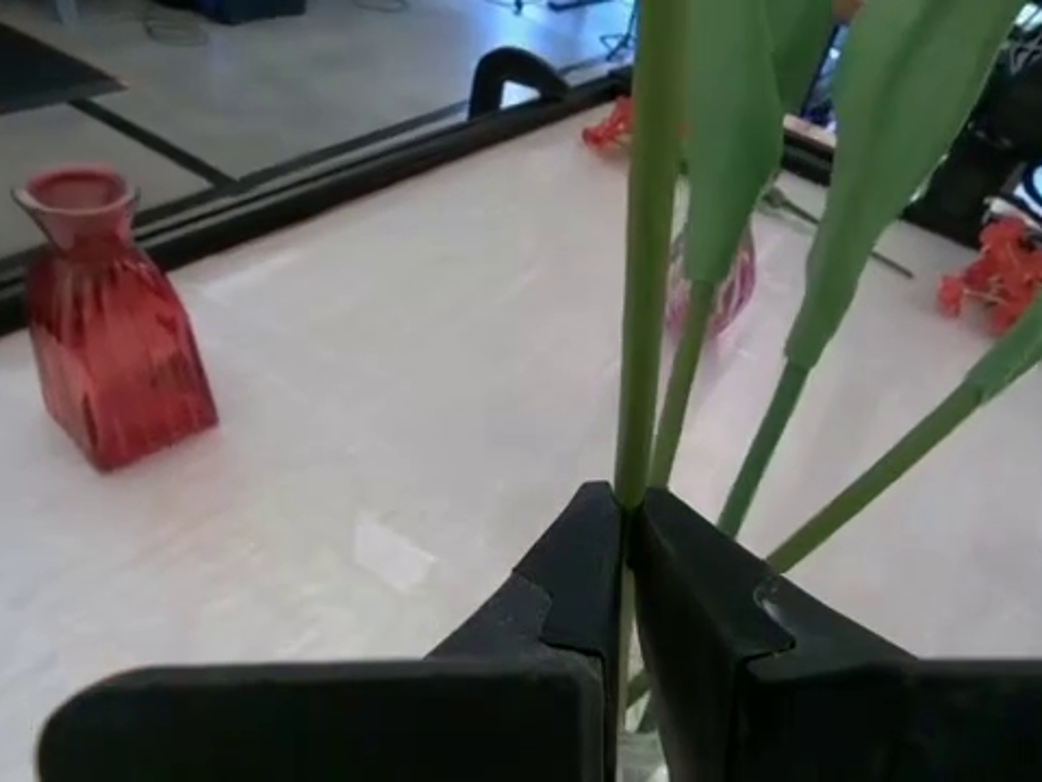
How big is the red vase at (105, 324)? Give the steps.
True span ≈ 11.3 cm
Opposite edges: (58, 168), (145, 455)
Span in the image = √((145 - 58)² + (455 - 168)²) = 300 px
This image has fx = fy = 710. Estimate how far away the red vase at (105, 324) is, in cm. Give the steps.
Depth = focal length × true span / span in the image = 710 × 11.3 / 300 = 26.7 cm
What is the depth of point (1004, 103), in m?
0.567
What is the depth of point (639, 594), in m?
0.091
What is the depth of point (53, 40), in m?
2.521
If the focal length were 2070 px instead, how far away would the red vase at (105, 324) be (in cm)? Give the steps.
Depth = focal length × true span / span in the image = 2070 × 11.3 / 300 = 78.0 cm
